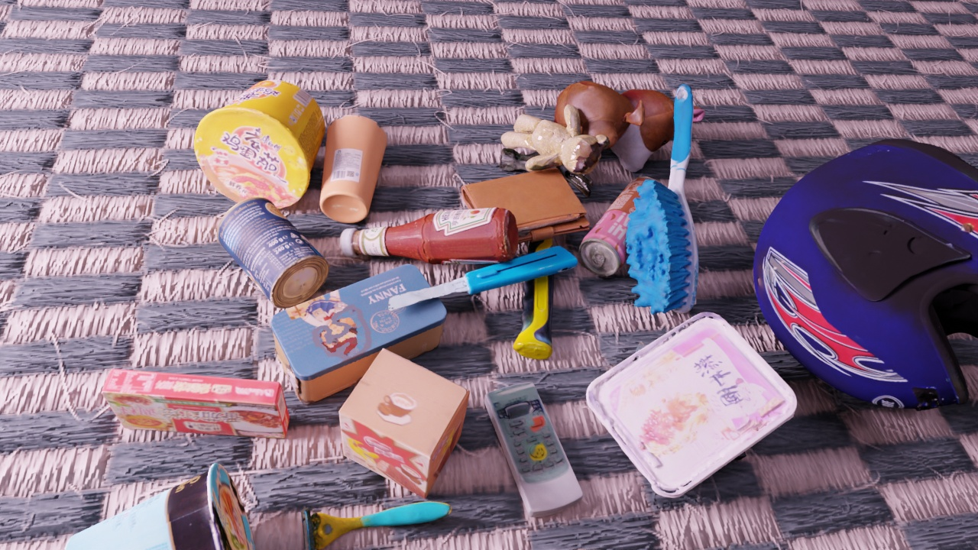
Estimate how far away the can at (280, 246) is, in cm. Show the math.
Edge pixels: (230, 208), (312, 295)
True size parallel to the image plane ≈ 13.2 cm
Size in pixels = √((312 - 230)² + (295 - 208)²) = 120 px
Focal length ≈ 700 px
Depth = focal length · true size / size in pixels = 700 · 13.2 / 120 = 77.0 cm
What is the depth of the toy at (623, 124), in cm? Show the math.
Edge pixels: (554, 120), (674, 120)
True size parallel to the image plane ≈ 16.4 cm
Size in pixels = 674 - 554 = 120 px
Depth = focal length · true size / size in pixels = 700 · 16.4 / 120 = 95.7 cm
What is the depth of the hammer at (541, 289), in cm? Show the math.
Edge pixels: (532, 153), (546, 358)
True size parallel to the image plane ≈ 25.3 cm
Size in pixels = √((546 - 532)² + (358 - 153)²) = 205 px
Depth = focal length · true size / size in pixels = 700 · 25.3 / 205 = 86.4 cm
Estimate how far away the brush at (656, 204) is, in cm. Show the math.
Edge pixels: (681, 85), (681, 312)
True size parallel to the image plane ≈ 27.8 cm
Size in pixels = 312 - 85 = 227 px
Depth = focal length · true size / size in pixels = 700 · 27.8 / 227 = 85.7 cm
